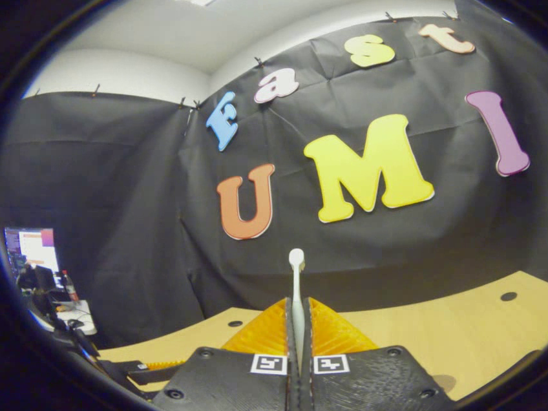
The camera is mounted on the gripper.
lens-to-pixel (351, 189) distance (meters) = 0.584
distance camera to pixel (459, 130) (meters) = 0.361
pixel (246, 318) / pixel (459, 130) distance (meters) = 0.993
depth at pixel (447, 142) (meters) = 0.394
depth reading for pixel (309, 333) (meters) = 0.089
